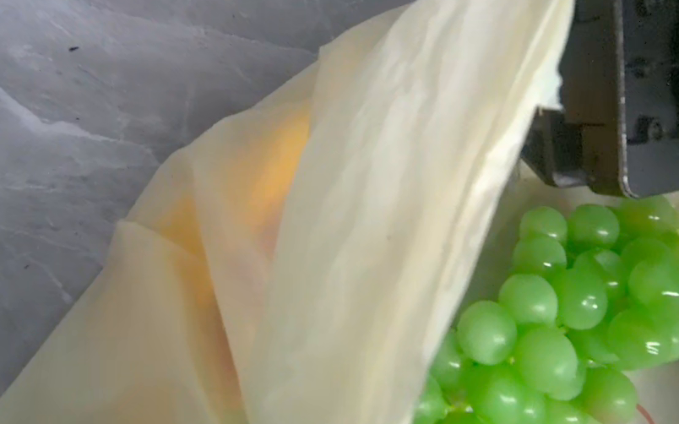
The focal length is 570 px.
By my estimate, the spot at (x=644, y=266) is 18.7 centimetres from the camera.
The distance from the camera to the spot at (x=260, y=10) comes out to 24.7 centimetres.
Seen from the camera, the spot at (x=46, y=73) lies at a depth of 19.7 centimetres.
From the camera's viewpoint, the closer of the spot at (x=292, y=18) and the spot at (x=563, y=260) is the spot at (x=563, y=260).
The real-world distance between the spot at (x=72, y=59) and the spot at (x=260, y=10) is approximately 8.3 centimetres.
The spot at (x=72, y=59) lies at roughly 20.3 centimetres from the camera.
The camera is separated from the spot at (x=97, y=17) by 21.4 centimetres.
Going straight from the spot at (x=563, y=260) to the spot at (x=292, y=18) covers 15.1 centimetres.
